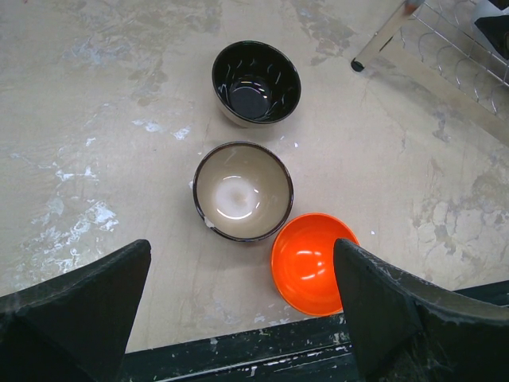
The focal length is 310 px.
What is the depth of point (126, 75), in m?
0.39
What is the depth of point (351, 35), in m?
0.52
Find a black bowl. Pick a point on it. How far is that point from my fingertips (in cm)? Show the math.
Where the fingertips would meet: at (241, 245), depth ≈ 14.8 cm
Black bowl: at (255, 79), depth ≈ 41.9 cm
Forward = object depth − fingertip depth = 41.9 − 14.8 = 27.1 cm
Right of the fingertips ≈ 0.4 cm
Down from the fingertips ≈ -18.0 cm
Distance = √(forward² + right² + down²) = √(27.1² + 0.4² + (-18.0)²) = 32.5 cm
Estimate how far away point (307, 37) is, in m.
0.49
